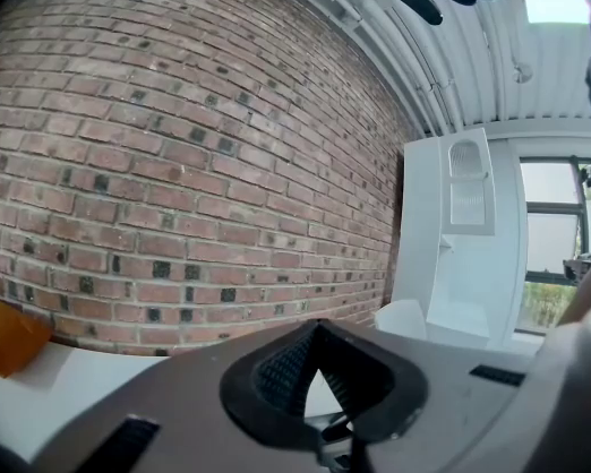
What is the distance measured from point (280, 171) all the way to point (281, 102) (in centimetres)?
26.1

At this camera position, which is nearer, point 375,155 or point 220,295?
point 220,295

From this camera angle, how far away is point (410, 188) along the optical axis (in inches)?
36.57

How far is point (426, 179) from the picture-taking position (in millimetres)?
850

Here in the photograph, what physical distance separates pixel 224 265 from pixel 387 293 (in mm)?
1055

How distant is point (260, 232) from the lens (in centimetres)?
50.9

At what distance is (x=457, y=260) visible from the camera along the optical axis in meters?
1.180

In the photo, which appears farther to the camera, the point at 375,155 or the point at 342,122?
the point at 375,155

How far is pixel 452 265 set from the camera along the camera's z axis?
1185 mm

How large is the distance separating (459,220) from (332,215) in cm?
74.3

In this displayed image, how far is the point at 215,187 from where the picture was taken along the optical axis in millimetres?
426

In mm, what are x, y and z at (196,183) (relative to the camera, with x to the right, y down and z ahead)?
(-253, -132, 398)

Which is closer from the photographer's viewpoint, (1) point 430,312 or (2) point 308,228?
(2) point 308,228

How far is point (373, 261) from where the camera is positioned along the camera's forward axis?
888 millimetres

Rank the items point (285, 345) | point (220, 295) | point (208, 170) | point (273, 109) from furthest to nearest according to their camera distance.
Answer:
point (273, 109) > point (220, 295) > point (208, 170) > point (285, 345)

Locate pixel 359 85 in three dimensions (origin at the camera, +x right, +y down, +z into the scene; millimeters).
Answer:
(358, -903, 771)

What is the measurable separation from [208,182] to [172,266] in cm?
22.9

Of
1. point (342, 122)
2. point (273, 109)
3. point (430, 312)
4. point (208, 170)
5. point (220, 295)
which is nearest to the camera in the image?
point (208, 170)

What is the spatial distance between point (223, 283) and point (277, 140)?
0.469m

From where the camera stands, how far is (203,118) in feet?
1.259

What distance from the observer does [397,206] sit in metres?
1.059

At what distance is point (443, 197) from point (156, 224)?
1.254 meters

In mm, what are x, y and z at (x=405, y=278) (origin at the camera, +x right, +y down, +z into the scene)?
(651, 256, 877)
